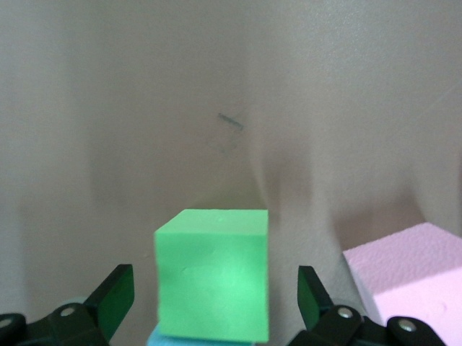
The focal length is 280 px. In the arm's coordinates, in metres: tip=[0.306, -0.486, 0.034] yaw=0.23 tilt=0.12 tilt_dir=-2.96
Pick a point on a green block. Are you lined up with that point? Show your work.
Green block: pixel (213, 274)
Going straight down, the gripper lands at: (215, 281)
Offset right in the picture ≈ 0.002 m
Offset up in the picture ≈ 0.011 m
Picture right, in the arm's axes = (cos(yaw), sin(yaw)) = (cos(0.23), sin(0.23)) = (0.974, 0.228)
Picture up, in the arm's axes = (-sin(yaw), cos(yaw)) = (-0.228, 0.974)
Move = offset right · picture right + offset up · picture up = 0.002 · (0.974, 0.228) + 0.011 · (-0.228, 0.974) = (-0.001, 0.011) m
Goal = tip + move = (0.306, -0.486) + (-0.001, 0.011) = (0.305, -0.475) m
Length of the move = √((-0.001)² + 0.011²) = 0.011 m
Lined up (within 0.02 m)? 0.011 < 0.02, so yes
